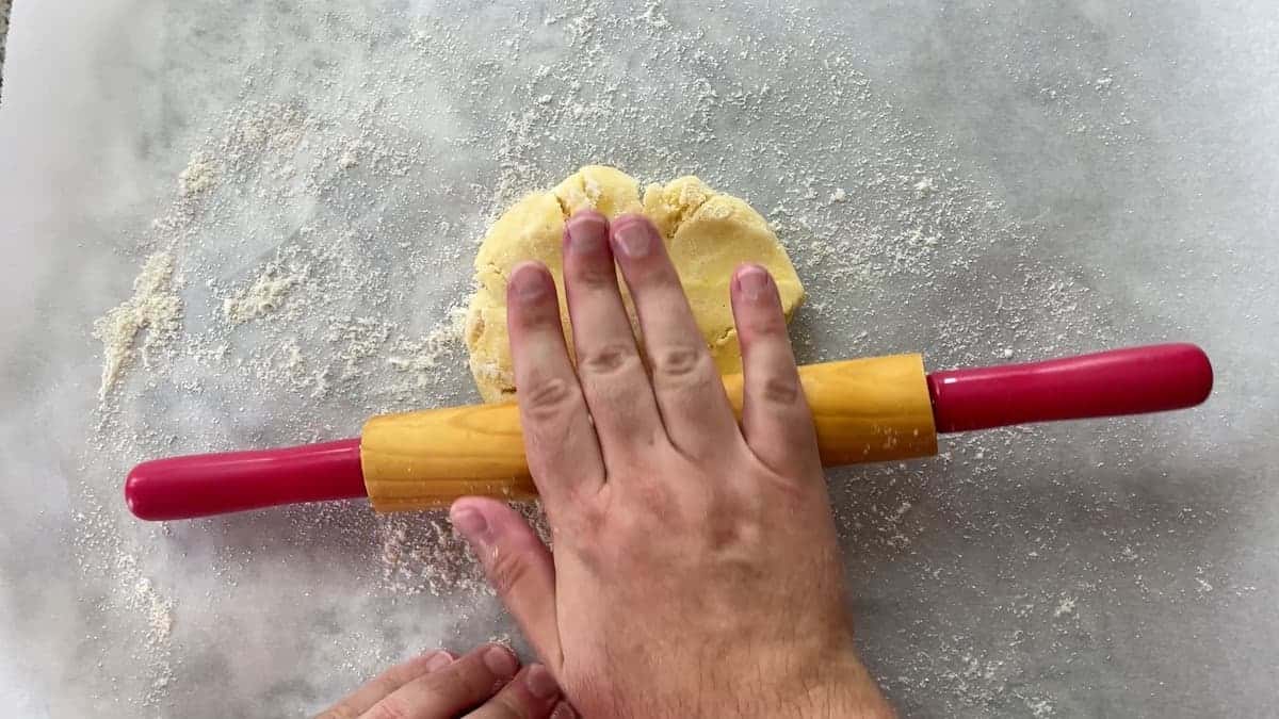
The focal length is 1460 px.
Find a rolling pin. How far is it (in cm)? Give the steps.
Location: (830, 390)
Opposite edges: (124, 490), (1207, 375)
Size in pixels = √((1207 - 124)² + (490 - 375)²) = 1089 px
Actual size ≈ 36.9 cm
Depth = focal length × actual size / size in pixels = 1460 × 36.9 / 1089 = 49.5 cm
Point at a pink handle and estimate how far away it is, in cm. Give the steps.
Location: (1072, 388)
Opposite edges: (934, 403), (1210, 373)
Size in pixels = √((1210 - 934)² + (403 - 373)²) = 278 px
Actual size ≈ 9.1 cm
Depth = focal length × actual size / size in pixels = 1460 × 9.1 / 278 = 47.8 cm
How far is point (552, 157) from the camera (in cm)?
58.0
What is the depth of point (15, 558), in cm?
57.4
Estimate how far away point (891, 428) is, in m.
0.487
